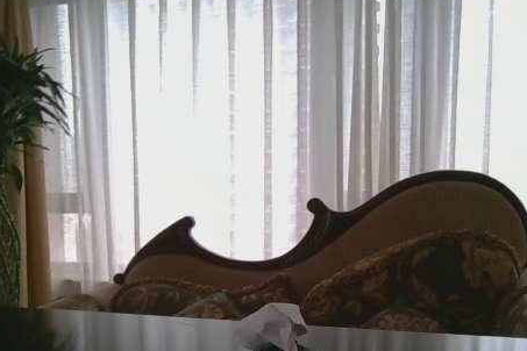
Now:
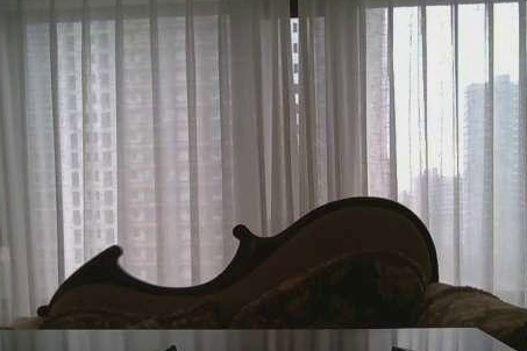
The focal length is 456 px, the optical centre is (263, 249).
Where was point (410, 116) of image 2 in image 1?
[510, 79]
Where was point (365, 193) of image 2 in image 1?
[453, 166]
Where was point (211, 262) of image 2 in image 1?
[284, 234]
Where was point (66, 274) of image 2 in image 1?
[141, 243]
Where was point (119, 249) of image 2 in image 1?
[191, 220]
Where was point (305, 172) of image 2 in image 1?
[386, 142]
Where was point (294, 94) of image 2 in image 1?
[378, 57]
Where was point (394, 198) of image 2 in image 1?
[487, 171]
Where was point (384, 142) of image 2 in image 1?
[478, 108]
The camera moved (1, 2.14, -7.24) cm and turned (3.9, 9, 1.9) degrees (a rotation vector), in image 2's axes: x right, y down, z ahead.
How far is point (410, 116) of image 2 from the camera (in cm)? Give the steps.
Same point in image 1: (510, 79)
Lens distortion: small
Without the rotation = (510, 79) rotated by (-3.9, -9, -1.9) degrees = (415, 117)
Disparity in x = 415 − 410 = 5 px, too small to triangulate
Depth ≈ 242.2 cm
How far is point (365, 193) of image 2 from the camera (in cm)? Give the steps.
Same point in image 1: (453, 166)
Lens distortion: small
Without the rotation = (453, 166) rotated by (-3.9, -9, -1.9) degrees = (370, 196)
Disparity in x = 370 − 365 = 5 px, too small to triangulate
Depth ≈ 244.3 cm
